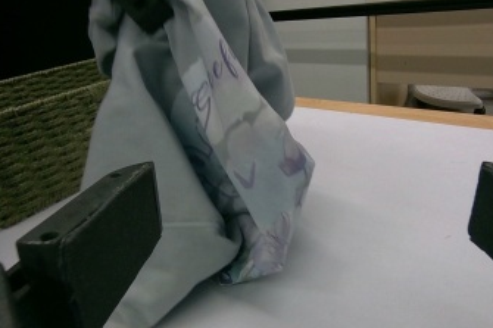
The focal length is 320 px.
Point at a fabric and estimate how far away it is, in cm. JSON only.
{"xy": [165, 109], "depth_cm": 21.7}
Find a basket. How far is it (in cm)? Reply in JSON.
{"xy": [34, 109], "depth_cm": 35.9}
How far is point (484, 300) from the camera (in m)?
0.210
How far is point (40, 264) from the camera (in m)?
0.056
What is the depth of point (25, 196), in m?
0.369
